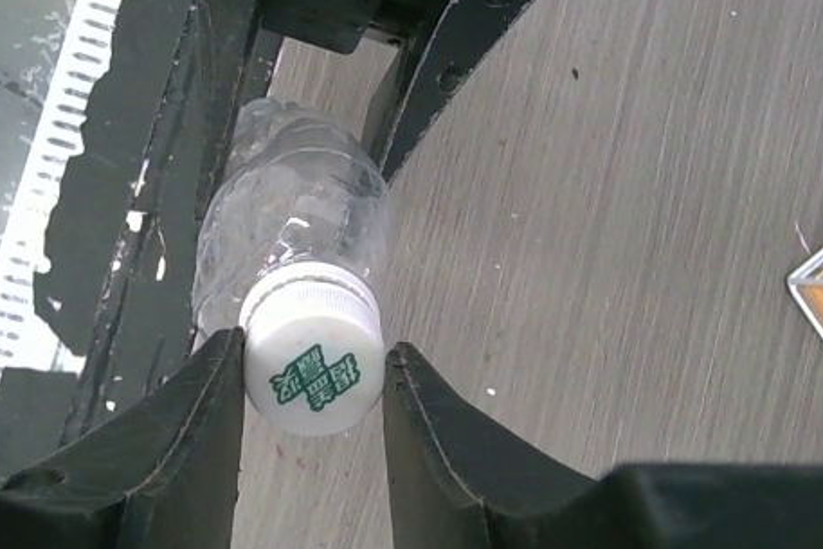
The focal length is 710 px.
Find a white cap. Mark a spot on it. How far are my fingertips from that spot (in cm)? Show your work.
Where the fingertips would meet: pixel (313, 352), depth ≈ 14.9 cm
White cap: pixel (310, 314), depth ≈ 14.0 cm
Forward = object depth − fingertip depth = 14.0 − 14.9 = -0.9 cm
Right of the fingertips ≈ 0.0 cm
Down from the fingertips ≈ -0.9 cm
Total distance = √(forward² + right² + down²) = √((-0.9)² + 0.0² + (-0.9)²) = 1.3 cm
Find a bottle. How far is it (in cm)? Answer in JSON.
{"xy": [294, 236], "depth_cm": 19.5}
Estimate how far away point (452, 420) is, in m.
0.097
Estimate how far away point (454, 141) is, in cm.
45.4
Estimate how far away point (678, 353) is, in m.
0.463
